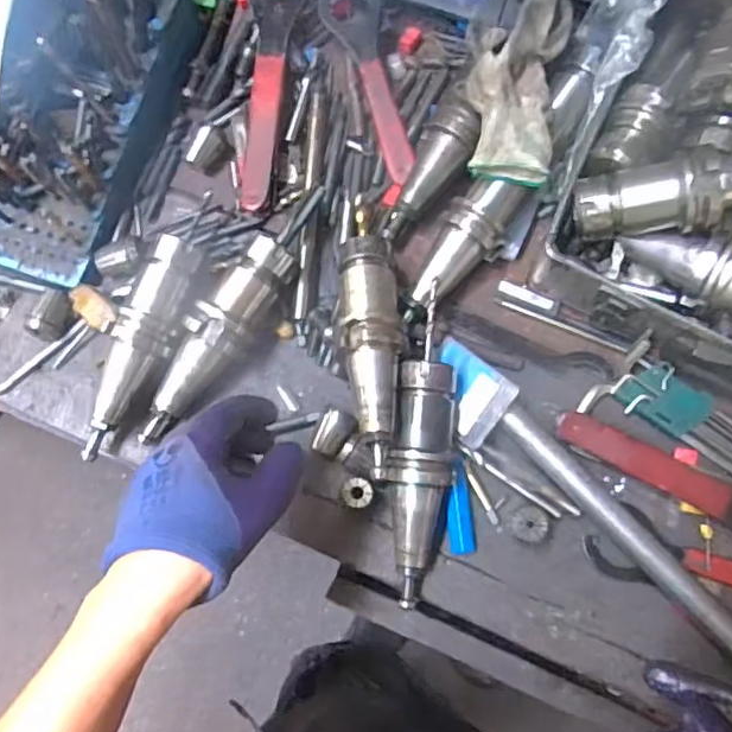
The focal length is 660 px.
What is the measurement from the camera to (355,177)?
614 mm

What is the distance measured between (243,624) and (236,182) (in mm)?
935

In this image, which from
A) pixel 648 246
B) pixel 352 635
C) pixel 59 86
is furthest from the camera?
pixel 352 635

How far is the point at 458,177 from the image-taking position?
1.909 ft

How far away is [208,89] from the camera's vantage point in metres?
0.623

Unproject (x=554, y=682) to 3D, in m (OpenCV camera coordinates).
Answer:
(0.163, 0.274, 0.554)

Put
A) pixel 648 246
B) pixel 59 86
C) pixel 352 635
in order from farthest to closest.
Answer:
pixel 352 635
pixel 59 86
pixel 648 246

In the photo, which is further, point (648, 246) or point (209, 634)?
point (209, 634)

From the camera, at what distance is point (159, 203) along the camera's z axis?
0.613m

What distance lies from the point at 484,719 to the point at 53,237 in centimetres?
121.6

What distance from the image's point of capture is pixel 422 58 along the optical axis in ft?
2.084

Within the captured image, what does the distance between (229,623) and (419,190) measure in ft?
3.236

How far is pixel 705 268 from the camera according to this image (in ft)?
1.628

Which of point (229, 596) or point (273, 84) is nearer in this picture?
point (273, 84)

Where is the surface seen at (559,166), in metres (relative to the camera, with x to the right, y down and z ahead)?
(0.168, -0.173, 0.583)

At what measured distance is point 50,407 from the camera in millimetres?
568

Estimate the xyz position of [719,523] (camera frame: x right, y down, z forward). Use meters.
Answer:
(0.294, 0.131, 0.539)

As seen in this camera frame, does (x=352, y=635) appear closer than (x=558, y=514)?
No

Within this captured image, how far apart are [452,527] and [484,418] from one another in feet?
0.307

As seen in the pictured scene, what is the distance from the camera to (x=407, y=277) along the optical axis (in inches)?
23.12

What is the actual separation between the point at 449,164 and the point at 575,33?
0.155 metres

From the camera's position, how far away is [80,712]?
1.069 ft

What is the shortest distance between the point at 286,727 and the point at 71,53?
1.876 ft
